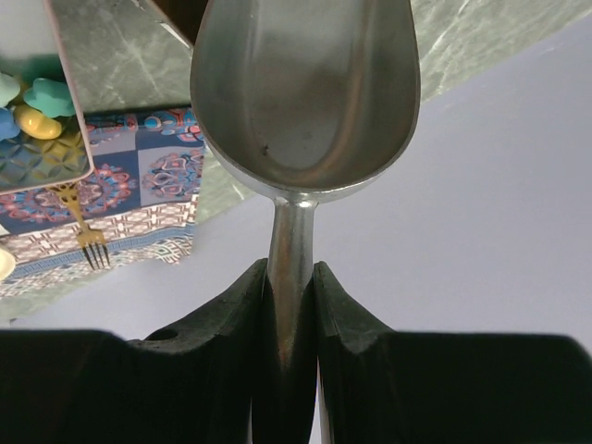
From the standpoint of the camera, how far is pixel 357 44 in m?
0.154

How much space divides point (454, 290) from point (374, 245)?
0.108 meters

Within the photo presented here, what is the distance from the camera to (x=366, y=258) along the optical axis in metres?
0.467

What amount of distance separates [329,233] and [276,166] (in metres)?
0.345

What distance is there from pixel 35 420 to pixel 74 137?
0.760ft

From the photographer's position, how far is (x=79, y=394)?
31 mm

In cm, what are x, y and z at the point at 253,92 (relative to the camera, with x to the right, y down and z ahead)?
(-2.1, -5.5, 15.6)

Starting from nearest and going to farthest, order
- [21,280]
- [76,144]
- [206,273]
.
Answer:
1. [76,144]
2. [21,280]
3. [206,273]

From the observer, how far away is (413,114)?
14.3cm

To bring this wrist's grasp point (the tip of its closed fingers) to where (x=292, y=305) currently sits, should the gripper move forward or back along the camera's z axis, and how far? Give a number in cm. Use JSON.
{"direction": "back", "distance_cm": 5.4}

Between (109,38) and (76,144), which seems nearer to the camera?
(109,38)

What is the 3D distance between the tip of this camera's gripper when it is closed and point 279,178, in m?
0.036

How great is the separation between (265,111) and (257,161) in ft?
0.079

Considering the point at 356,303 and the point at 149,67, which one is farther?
the point at 149,67

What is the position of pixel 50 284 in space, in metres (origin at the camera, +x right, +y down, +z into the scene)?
(-0.366, 0.093, 0.522)

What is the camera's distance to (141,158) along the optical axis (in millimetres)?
308

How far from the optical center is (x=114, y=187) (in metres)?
0.334

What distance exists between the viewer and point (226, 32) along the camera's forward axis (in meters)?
0.145

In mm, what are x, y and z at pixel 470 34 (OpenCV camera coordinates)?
(154, -171, 331)

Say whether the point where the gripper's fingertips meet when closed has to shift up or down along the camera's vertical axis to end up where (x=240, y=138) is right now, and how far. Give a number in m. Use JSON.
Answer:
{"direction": "up", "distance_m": 0.052}

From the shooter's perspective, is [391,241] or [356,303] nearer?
[356,303]

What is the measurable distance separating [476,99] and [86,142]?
0.409 metres

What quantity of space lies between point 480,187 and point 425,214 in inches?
2.68

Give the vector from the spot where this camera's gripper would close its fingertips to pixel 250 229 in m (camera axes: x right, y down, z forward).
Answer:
(-0.074, -0.004, 0.399)

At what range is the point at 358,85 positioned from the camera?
0.157 metres

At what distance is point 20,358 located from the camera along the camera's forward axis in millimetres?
33

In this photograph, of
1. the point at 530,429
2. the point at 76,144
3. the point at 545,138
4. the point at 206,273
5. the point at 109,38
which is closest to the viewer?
the point at 530,429
